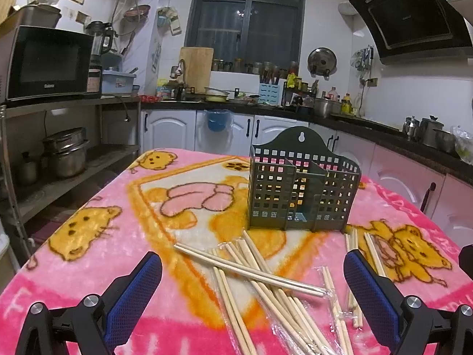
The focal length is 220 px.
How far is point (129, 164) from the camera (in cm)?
150.3
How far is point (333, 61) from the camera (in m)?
1.79
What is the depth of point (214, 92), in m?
1.71
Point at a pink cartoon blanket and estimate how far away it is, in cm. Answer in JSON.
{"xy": [186, 197], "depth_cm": 43.2}
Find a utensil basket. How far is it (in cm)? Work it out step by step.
Location: (303, 185)
Endpoints: (301, 229), (308, 128)
Apparent span = √((308 - 301)² + (229 - 128)²) = 101 px
True span ≈ 17.5 cm
Distance from the camera = focal length × true span / apparent span = 220 × 17.5 / 101 = 38.1 cm
